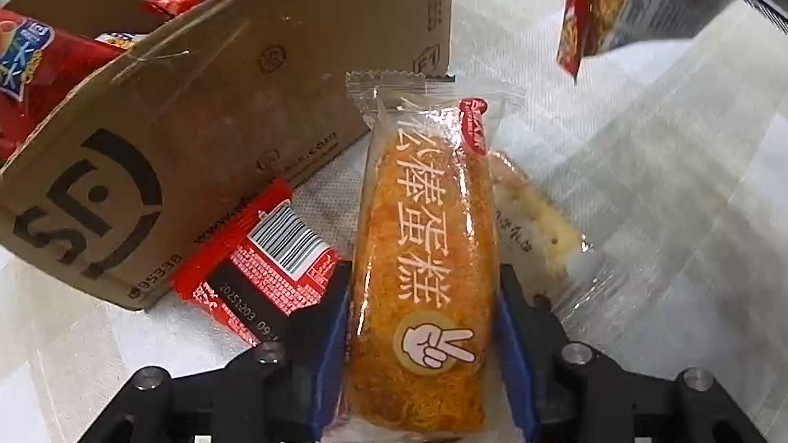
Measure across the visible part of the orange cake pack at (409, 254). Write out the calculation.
Physical span ≈ 4.1 cm
Edges: (355, 250), (497, 261)
Span in the image = √((497 − 355)² + (261 − 250)²) = 142 px
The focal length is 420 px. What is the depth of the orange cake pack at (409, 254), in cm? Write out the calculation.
Distance from the camera = focal length × physical span ÷ span in the image = 420 × 4.1 ÷ 142 = 12.1 cm
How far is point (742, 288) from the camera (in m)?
0.194
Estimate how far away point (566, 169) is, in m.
0.246
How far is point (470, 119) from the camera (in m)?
0.148
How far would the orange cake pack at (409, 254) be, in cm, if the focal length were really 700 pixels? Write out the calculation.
Distance from the camera = focal length × physical span ÷ span in the image = 700 × 4.1 ÷ 142 = 20.2 cm
